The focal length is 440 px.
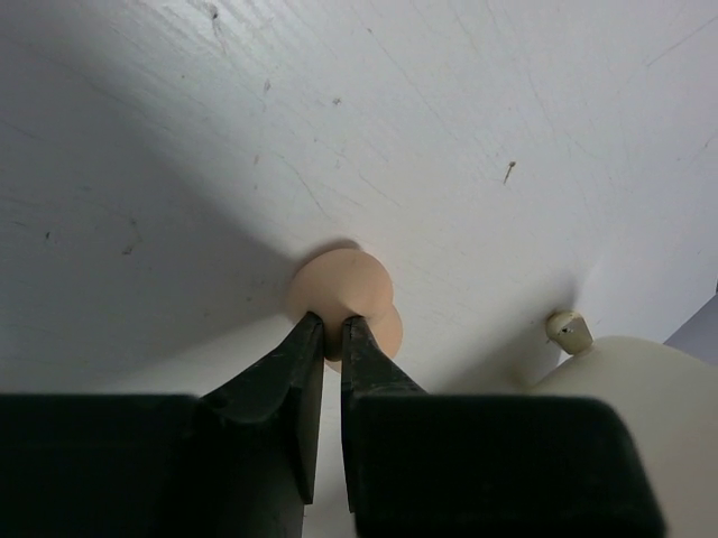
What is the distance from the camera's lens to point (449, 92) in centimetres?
13.5

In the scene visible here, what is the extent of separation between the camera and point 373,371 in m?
0.092

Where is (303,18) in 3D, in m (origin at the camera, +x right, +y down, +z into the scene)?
(-0.011, -0.058, 0.100)

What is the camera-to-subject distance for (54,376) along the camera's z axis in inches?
4.90

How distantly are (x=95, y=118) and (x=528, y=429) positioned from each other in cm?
9.8

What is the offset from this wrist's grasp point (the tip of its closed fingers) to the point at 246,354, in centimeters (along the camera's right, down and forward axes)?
(-3.3, 1.3, 1.2)

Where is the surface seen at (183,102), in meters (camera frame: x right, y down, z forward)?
(-0.037, -0.038, 0.098)

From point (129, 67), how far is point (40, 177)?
0.098 ft

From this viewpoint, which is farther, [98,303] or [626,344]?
[626,344]

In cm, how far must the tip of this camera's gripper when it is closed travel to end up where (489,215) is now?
8.7

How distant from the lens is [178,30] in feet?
0.292

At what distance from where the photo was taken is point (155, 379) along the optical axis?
0.146 meters

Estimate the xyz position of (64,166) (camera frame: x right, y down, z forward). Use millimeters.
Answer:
(-61, -23, 93)

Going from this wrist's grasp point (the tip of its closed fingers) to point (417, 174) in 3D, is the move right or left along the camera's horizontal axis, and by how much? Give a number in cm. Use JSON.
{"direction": "right", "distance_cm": 2.8}

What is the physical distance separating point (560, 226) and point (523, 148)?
7.5 cm

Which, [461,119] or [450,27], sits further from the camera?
[461,119]

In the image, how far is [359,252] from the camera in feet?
0.494

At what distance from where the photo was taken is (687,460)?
0.213 metres

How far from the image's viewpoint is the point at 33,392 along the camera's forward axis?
124 mm

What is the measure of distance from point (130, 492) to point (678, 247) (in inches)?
17.41

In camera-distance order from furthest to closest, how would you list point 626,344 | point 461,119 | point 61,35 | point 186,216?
point 626,344
point 461,119
point 186,216
point 61,35

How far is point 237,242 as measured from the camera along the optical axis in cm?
12.9

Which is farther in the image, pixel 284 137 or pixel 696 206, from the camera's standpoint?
pixel 696 206

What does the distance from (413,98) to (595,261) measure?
8.42 inches

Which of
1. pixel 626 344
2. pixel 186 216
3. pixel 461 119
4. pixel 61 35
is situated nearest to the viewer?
pixel 61 35

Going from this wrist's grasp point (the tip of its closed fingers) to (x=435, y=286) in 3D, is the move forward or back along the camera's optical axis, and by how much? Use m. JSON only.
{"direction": "forward", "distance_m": 0.052}
